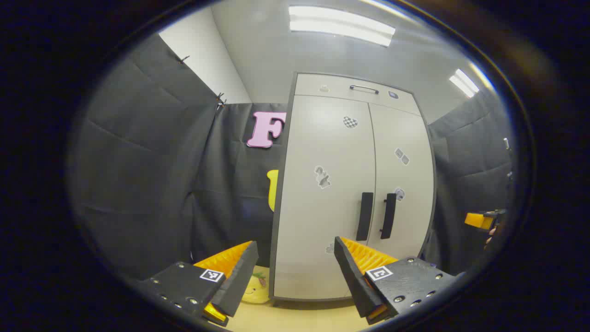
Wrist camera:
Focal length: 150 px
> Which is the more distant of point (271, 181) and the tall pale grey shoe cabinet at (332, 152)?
point (271, 181)
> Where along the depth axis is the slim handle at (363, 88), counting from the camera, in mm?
455
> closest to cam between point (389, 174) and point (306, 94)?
point (389, 174)
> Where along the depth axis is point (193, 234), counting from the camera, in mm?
701
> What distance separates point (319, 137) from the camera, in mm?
407
